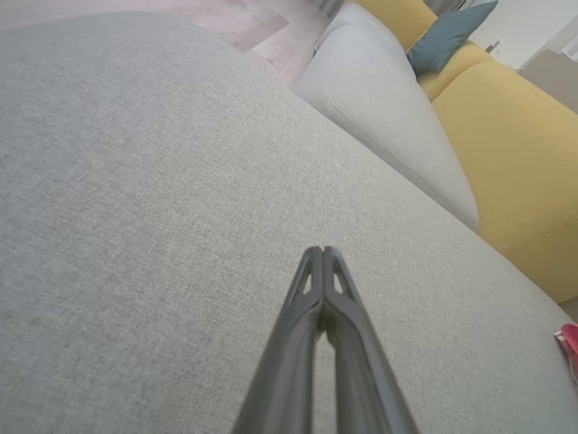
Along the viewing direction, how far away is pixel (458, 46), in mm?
Depth: 1568 mm.
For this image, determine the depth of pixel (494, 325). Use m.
I'd estimate 0.308 m.
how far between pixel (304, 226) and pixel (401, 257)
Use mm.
My estimate is 116 mm.
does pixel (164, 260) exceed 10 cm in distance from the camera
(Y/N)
Y
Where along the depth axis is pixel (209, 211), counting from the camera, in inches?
Around 8.1 in.
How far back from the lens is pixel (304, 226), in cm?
24.5 cm or so.
